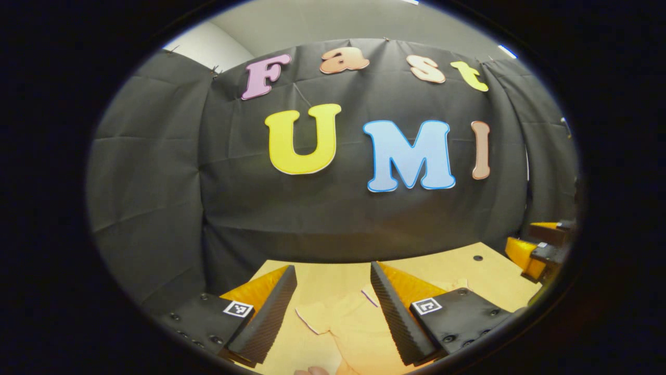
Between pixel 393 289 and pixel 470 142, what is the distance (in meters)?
0.951

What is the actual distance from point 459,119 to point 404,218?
2.284 ft

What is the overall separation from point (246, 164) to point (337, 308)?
32.87 inches

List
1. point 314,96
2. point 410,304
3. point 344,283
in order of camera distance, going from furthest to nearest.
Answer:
point 314,96 > point 344,283 > point 410,304

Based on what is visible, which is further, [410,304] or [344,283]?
[344,283]

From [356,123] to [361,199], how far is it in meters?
0.406

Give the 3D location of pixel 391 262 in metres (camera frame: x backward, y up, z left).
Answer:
(-0.667, -0.373, -0.271)

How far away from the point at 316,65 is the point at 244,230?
1.201 meters

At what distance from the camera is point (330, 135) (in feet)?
2.408

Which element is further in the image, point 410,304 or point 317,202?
point 317,202

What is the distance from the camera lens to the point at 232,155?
791mm

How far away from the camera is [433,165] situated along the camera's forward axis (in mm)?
661

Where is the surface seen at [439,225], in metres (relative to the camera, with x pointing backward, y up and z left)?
(-0.671, -0.193, -0.520)

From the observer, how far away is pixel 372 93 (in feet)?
2.370

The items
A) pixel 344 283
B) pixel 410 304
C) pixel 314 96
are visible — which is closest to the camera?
pixel 410 304

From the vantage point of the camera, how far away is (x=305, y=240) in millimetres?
726

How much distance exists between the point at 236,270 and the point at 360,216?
2.695 ft

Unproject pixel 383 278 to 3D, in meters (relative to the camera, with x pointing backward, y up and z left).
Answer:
(-0.108, -0.077, -0.039)

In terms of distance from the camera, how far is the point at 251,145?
78.6 cm

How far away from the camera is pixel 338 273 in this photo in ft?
2.067

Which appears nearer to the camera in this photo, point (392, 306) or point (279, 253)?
point (392, 306)

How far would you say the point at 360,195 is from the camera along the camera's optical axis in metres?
0.709

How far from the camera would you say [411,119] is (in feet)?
2.280
